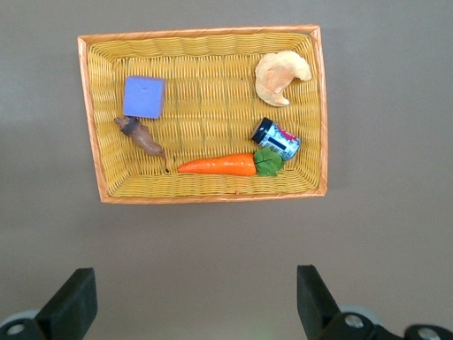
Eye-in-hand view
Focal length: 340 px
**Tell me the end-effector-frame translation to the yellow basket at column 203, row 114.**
left: 1.5 centimeters; up: 6.5 centimeters; forward: 43.4 centimeters

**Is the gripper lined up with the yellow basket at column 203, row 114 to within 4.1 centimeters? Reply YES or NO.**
NO

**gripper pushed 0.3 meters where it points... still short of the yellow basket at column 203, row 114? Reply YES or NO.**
YES

